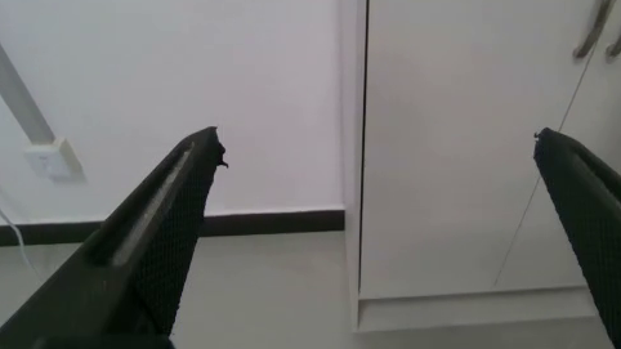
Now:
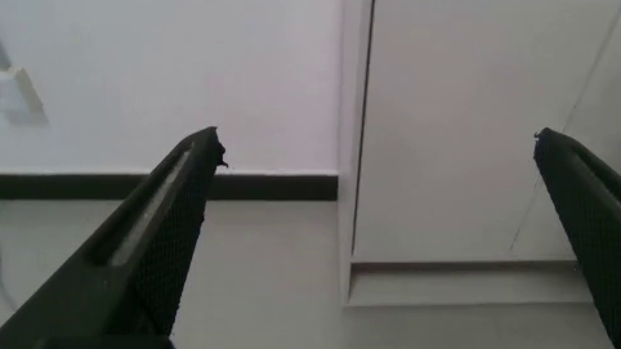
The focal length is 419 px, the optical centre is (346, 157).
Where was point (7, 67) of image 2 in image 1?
[52, 140]
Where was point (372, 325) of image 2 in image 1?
[379, 345]
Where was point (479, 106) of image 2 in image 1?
[458, 183]
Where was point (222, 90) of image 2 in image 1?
[238, 147]
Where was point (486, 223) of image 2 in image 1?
[472, 263]
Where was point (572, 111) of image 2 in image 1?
[537, 180]
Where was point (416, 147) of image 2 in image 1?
[408, 214]
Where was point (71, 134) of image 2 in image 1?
[107, 188]
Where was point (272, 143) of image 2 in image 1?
[284, 186]
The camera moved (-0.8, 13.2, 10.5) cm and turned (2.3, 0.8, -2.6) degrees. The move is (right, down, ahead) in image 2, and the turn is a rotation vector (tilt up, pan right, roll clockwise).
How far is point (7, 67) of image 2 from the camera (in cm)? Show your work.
In image 1: (52, 140)
Lens distortion: too large to triangulate
Depth: about 73.2 cm
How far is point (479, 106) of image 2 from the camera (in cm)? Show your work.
In image 1: (458, 183)
Lens distortion: small
Without the rotation = (458, 183) rotated by (-2.3, -0.8, 2.6) degrees = (450, 205)
Shift in y = 205 - 106 = 99 px
Pixels from centre = 205 - 157 = 48 px
Depth = (focal length * move down - pixels from centre * move ahead) / shift = (419 * 13.2 - 48 * 10.5) / 99 = (5530.8 - 504) / 99 = 5026.8 / 99 = 50.8 cm
